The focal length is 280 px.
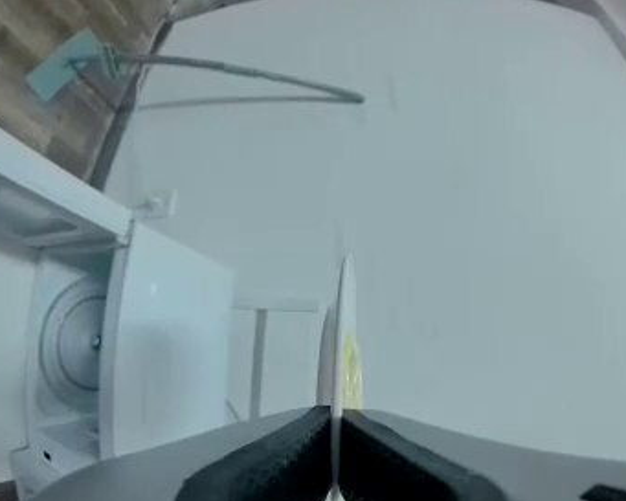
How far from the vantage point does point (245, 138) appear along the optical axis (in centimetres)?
73.4

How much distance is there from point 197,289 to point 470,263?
540 millimetres

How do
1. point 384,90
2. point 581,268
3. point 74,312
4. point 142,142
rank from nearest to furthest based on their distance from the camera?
point 74,312 < point 581,268 < point 384,90 < point 142,142

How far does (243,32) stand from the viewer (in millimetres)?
889

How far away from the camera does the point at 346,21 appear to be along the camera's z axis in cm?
81.8

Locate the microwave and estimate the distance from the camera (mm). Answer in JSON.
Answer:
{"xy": [171, 342], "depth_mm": 364}

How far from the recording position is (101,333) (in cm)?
43.3

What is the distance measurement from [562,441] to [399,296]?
516 mm

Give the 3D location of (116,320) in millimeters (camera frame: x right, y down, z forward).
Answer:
(-226, 76, 277)

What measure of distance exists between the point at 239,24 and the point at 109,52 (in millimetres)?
502

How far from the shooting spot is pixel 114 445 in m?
0.236

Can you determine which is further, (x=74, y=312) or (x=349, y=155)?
(x=349, y=155)

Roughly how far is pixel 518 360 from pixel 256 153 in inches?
31.34

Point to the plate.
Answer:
[340,342]

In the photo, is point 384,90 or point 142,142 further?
point 142,142

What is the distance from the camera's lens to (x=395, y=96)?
27.28 inches

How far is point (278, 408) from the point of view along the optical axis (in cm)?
50.3

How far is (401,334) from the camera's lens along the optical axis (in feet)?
1.744

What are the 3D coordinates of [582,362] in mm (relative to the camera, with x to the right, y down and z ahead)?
(605, 242, 433)
